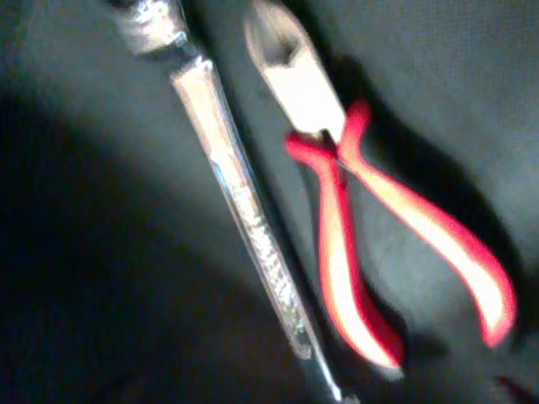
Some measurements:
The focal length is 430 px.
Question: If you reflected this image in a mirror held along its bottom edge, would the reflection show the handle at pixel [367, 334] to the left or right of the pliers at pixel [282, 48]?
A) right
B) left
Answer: A) right

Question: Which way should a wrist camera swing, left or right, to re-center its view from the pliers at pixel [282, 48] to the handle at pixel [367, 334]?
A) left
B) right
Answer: B) right

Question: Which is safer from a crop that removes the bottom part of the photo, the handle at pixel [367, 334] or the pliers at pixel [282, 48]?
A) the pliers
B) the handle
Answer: A) the pliers

